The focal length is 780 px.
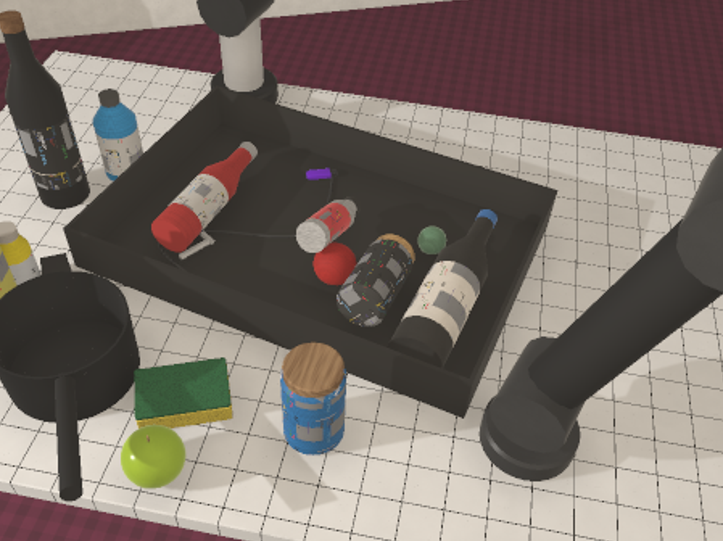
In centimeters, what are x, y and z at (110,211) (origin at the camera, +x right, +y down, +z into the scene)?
(-37.3, -8.7, 116.0)

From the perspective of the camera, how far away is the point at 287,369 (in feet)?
2.798

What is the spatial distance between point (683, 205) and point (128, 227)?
895mm

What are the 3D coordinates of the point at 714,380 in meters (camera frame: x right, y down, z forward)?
(0.473, 0.148, 1.032)

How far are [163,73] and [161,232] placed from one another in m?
0.488

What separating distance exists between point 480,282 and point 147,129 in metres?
0.669

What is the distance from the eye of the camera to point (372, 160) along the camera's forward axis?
1290 mm

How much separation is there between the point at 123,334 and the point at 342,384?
27.6 cm

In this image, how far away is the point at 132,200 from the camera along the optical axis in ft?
3.952

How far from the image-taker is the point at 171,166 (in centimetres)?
127.6

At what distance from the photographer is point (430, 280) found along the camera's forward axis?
1042mm

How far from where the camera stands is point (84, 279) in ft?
3.287

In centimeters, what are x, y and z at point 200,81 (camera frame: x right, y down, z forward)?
(-30.4, -35.6, 147.8)

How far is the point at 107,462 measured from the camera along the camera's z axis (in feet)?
2.998

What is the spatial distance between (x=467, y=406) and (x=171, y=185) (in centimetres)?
61.1

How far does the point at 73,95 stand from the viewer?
1428 millimetres

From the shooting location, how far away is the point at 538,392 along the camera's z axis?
2.734 feet
